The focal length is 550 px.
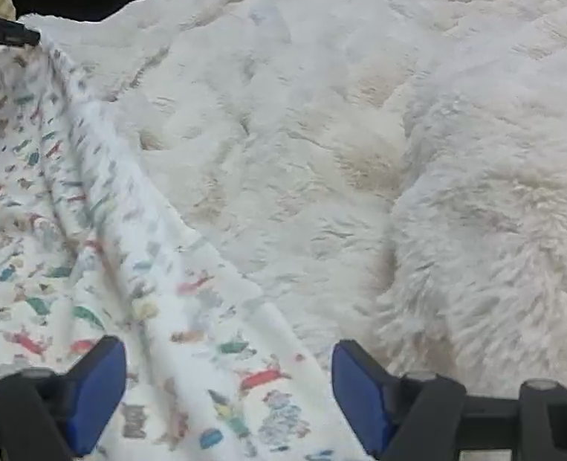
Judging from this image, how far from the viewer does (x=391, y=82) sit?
1.841 feet

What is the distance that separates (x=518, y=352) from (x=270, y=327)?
0.110m

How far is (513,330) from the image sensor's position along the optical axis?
0.613 ft

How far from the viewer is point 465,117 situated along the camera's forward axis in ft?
0.936

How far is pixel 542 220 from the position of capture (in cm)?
20.4

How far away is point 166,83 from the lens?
0.623 metres

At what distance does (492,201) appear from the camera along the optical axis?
0.224 m

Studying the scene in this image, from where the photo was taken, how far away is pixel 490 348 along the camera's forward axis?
0.190 metres

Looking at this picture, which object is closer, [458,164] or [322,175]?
[458,164]

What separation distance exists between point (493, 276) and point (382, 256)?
9.1 cm

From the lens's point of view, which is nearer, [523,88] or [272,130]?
[523,88]

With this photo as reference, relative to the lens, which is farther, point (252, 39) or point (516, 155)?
point (252, 39)

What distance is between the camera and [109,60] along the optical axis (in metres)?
0.658

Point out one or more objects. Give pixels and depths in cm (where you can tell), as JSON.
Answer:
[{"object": "fluffy cream blanket", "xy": [544, 182], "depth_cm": 21.5}, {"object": "printed garment", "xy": [91, 256]}]

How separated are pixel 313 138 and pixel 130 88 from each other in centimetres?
25.8

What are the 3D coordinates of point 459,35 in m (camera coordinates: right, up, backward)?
(0.242, 0.260, -0.687)

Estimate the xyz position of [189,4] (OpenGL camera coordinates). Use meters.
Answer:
(-0.147, 0.364, -0.829)

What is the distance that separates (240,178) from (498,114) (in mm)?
237
